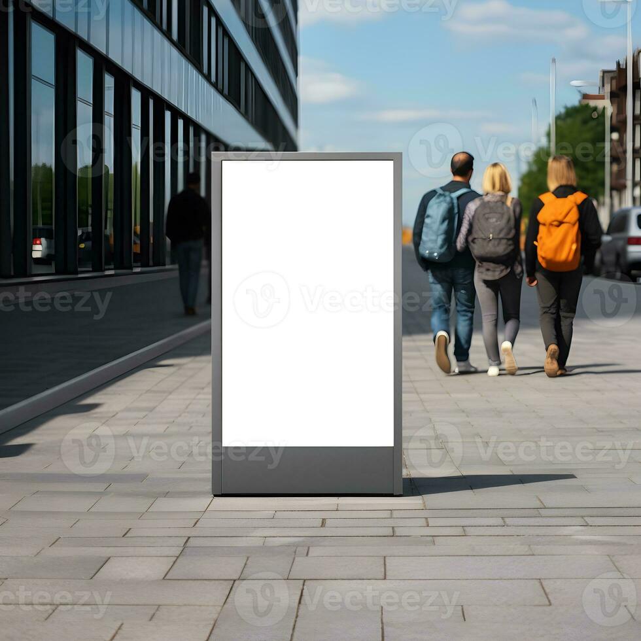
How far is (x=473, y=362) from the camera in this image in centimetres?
1195

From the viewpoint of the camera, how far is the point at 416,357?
12.6 meters

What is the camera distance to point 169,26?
56.4 ft

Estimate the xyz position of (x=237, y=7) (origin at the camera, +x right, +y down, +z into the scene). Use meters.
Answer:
(-1.92, -7.20, 27.08)

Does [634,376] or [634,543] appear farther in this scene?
[634,376]

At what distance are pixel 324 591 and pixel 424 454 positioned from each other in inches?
109

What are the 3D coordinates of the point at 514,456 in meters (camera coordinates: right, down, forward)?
(1.10, 0.77, 6.67)

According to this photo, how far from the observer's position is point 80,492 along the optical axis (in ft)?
18.9

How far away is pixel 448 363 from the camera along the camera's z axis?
1059 cm

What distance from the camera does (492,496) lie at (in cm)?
558

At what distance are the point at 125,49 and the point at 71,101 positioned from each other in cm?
280

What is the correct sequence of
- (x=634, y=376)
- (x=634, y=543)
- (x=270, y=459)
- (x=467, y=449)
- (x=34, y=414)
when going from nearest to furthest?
(x=634, y=543), (x=270, y=459), (x=467, y=449), (x=34, y=414), (x=634, y=376)

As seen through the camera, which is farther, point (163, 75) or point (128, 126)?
point (163, 75)

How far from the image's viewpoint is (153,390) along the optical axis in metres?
9.89

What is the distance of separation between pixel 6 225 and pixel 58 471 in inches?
137

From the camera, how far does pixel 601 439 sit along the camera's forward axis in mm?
7195

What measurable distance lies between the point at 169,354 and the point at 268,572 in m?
9.30

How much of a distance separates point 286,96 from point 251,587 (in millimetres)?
52407

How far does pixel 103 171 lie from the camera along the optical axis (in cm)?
1220

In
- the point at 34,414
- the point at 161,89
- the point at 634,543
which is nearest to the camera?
the point at 634,543

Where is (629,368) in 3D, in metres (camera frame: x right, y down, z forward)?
(2.97, 0.46, 11.31)

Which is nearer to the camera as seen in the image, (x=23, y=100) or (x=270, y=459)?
(x=270, y=459)

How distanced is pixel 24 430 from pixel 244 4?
23.2 meters
